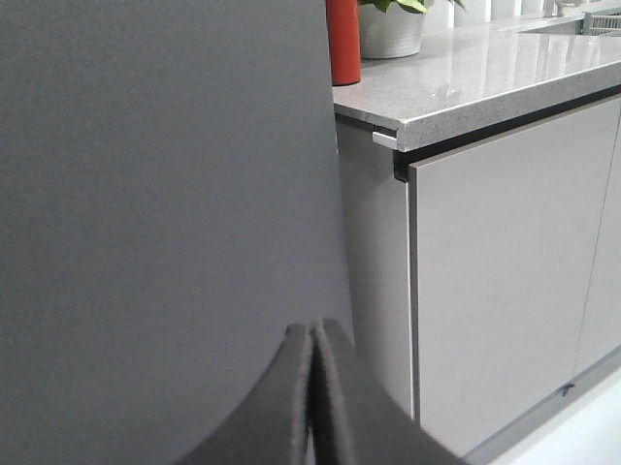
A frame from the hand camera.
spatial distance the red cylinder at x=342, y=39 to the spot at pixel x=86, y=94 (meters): 0.538
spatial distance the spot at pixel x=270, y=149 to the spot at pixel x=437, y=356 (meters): 0.546
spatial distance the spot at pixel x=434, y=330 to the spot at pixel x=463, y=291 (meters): 0.088
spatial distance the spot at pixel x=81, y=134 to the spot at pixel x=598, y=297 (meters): 1.208
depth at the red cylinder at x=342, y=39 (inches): 33.1
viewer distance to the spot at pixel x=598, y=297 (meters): 1.179
